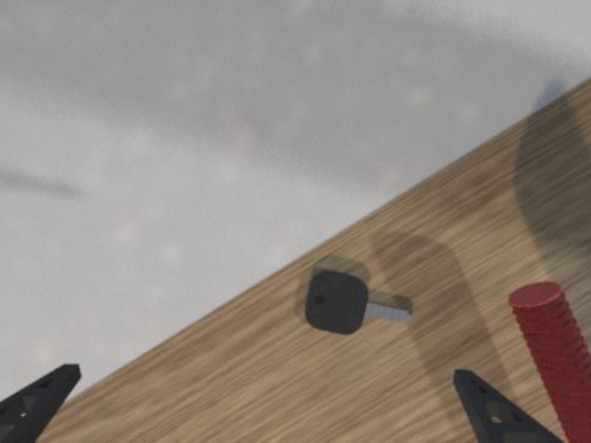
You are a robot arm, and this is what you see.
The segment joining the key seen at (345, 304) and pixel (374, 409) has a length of 5 cm.
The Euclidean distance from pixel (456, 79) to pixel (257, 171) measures 9 cm.
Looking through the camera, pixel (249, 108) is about 18 cm away.
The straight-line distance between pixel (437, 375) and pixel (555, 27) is 16 cm.
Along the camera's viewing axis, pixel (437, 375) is 18 cm out.
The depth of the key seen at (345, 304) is 18 cm.
